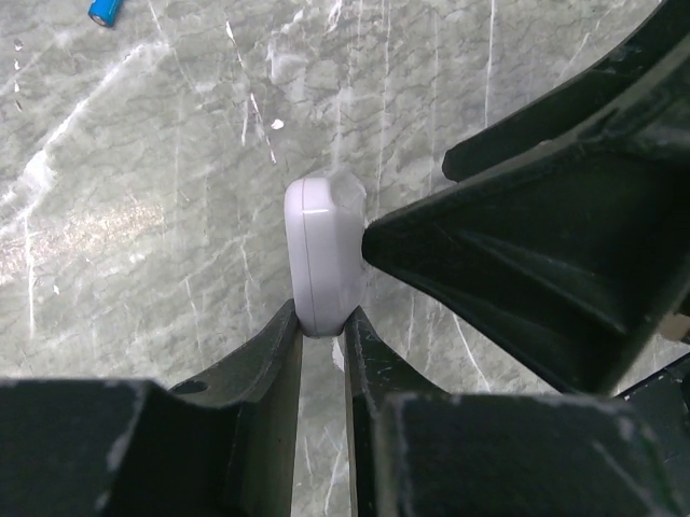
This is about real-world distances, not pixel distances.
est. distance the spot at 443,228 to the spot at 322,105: 16 cm
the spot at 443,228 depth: 12 cm
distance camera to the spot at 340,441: 3 cm
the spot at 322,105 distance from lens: 25 cm
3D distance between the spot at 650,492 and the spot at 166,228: 23 cm
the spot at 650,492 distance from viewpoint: 3 cm
